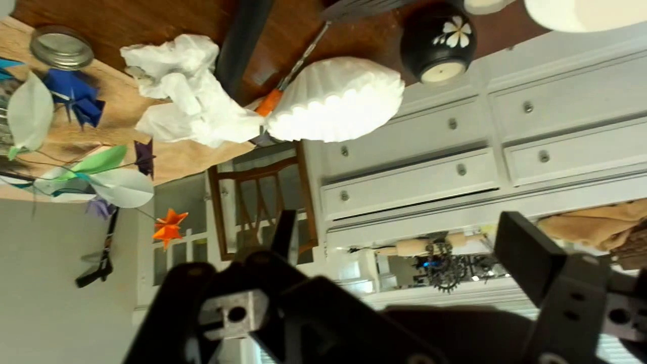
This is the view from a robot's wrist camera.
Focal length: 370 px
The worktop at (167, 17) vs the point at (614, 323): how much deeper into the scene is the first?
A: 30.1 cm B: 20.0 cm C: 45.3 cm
B: 20.0 cm

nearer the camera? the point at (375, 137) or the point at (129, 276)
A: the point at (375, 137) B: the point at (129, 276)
A: the point at (375, 137)

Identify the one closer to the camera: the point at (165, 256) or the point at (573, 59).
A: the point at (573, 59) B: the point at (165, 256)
A: the point at (573, 59)

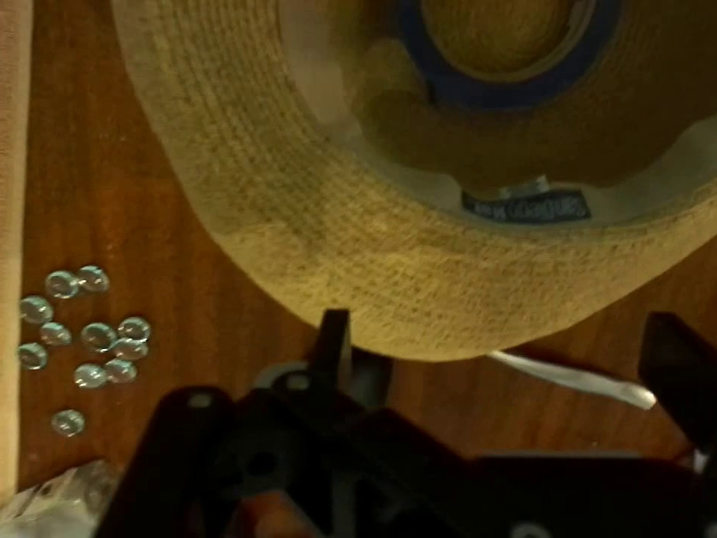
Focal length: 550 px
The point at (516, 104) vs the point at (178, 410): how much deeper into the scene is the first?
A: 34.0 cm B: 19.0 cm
B: 19.0 cm

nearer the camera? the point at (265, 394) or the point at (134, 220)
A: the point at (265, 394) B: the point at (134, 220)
A: the point at (265, 394)

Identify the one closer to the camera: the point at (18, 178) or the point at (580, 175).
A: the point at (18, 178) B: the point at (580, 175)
B: the point at (580, 175)

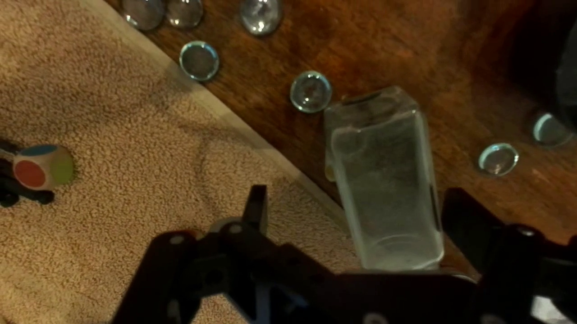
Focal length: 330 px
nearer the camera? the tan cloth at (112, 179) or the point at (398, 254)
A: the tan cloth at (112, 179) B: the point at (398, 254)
B: the point at (398, 254)

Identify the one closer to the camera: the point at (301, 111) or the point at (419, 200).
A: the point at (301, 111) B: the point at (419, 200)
B: the point at (419, 200)

